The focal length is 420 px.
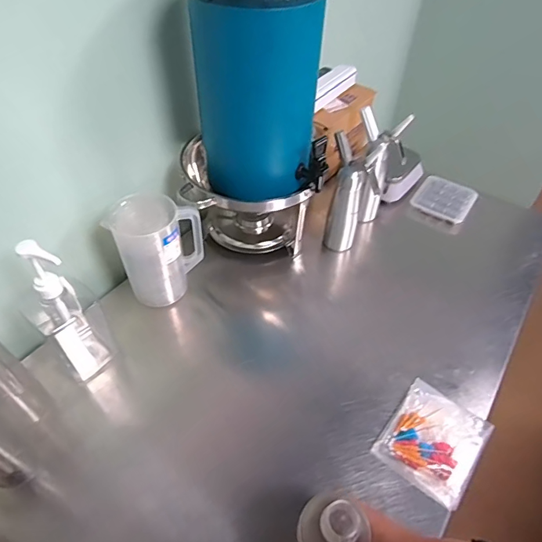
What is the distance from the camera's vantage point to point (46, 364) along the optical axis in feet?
2.954

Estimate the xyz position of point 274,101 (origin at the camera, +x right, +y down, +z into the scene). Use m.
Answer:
(0.006, -0.342, 0.851)

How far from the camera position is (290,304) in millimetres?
1263

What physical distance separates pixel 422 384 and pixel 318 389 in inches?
23.45

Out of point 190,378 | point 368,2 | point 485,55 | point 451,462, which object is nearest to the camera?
point 451,462

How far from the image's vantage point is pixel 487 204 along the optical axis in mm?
1243

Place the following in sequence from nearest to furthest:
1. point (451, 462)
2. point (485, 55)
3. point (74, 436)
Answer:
point (451, 462) → point (74, 436) → point (485, 55)

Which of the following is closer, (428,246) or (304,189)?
(304,189)

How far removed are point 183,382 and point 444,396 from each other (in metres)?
0.714

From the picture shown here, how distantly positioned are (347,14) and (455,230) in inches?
48.88

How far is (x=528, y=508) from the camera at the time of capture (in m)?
1.718

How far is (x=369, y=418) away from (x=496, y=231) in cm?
71.7

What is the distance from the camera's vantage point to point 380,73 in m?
2.139

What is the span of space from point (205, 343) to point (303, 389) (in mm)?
364

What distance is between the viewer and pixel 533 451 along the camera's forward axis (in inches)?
70.66

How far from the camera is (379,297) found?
1.301 metres

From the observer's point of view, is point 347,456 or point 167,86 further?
point 167,86

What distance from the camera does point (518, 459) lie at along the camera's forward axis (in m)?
1.790

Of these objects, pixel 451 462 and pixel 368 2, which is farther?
pixel 368 2

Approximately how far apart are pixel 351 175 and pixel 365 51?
140.5 centimetres

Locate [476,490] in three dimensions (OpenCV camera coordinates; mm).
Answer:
(850, 907, 1745)

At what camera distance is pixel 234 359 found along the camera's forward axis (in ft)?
4.510

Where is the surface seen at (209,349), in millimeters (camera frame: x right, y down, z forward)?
(-191, 245, 1314)
